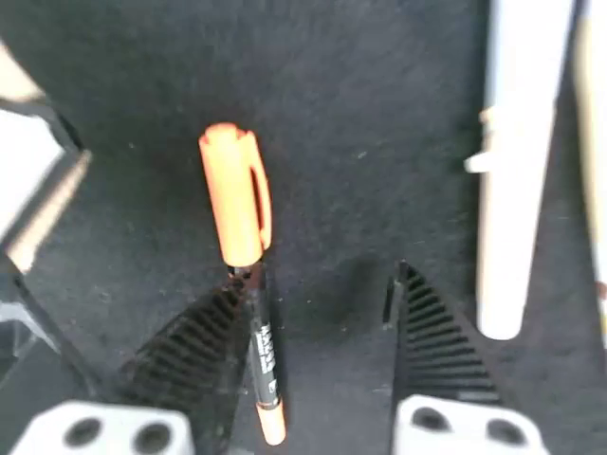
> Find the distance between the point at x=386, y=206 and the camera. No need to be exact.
approx. 132 mm
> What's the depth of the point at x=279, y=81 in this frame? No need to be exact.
approx. 114 mm
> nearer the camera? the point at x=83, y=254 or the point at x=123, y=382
the point at x=123, y=382
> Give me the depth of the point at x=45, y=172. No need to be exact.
approx. 128 mm
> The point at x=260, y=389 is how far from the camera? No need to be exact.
approx. 167 mm
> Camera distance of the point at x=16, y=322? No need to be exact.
approx. 165 mm
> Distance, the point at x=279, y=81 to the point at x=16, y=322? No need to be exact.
approx. 137 mm
